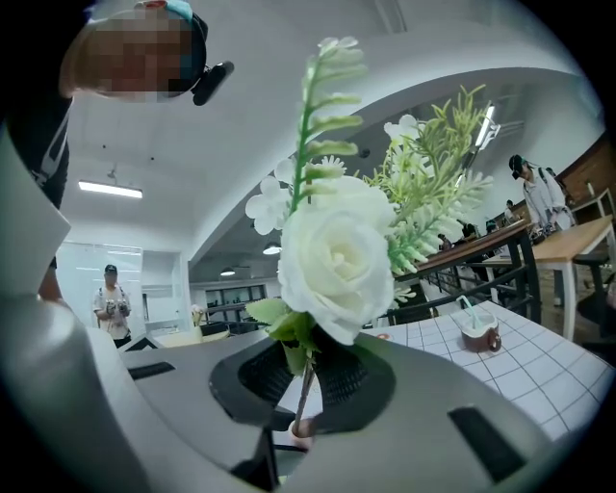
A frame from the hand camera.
Identify the one closer to the camera: pixel column 396, row 340 or pixel column 423, row 307. pixel column 396, row 340
What distance separates pixel column 194, row 323 from the camera? No need to be exact. 90 cm
Give me the range from the camera to pixel column 232, row 222. No need to be exact. 195 cm
